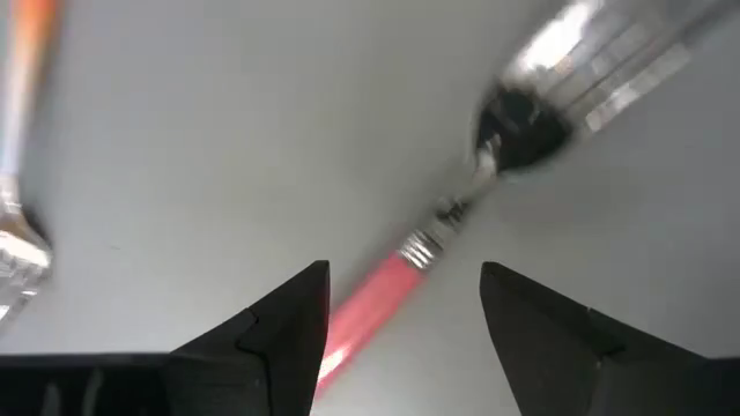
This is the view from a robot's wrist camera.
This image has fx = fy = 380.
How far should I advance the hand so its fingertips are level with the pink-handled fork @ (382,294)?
1.0 cm
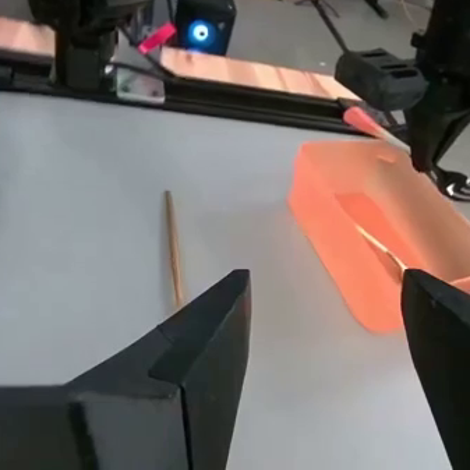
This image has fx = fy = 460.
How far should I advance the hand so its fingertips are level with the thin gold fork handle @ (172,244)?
24.6 cm
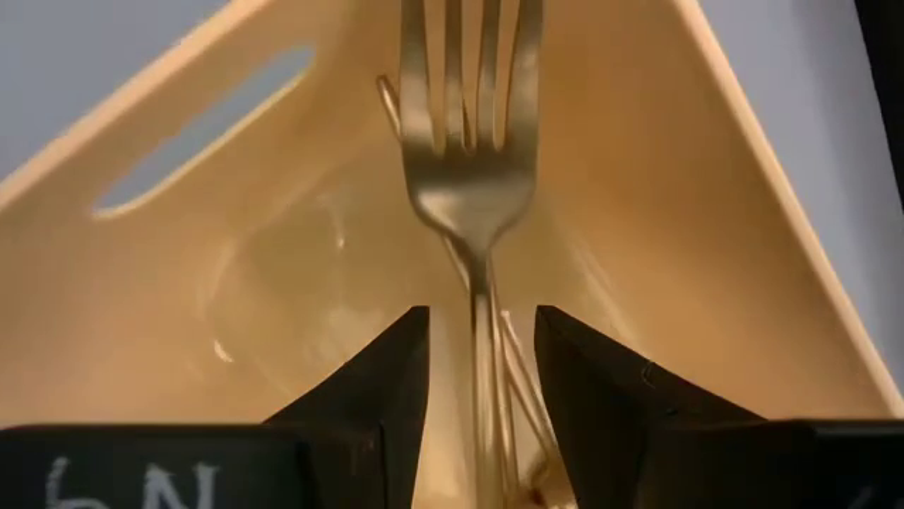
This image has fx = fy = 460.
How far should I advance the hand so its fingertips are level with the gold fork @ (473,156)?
2.7 cm
